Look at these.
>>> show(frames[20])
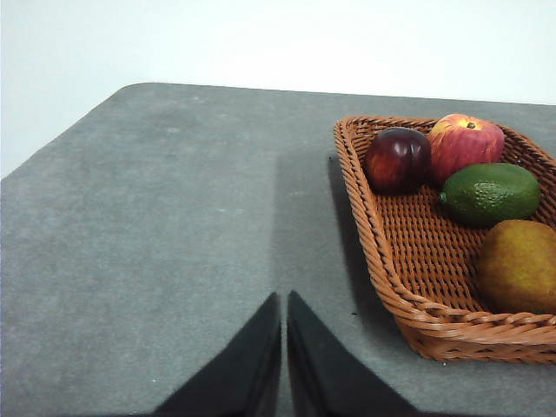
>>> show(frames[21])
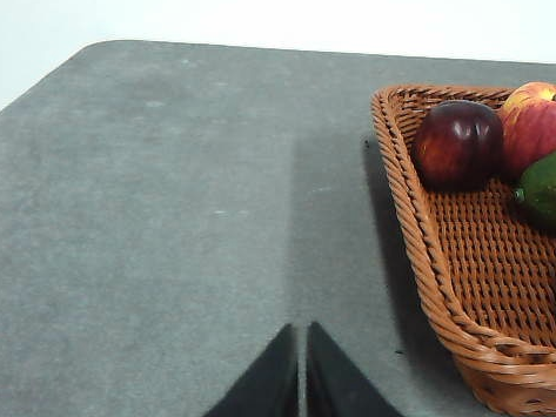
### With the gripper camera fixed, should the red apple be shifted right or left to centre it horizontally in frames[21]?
left

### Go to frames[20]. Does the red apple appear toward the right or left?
right

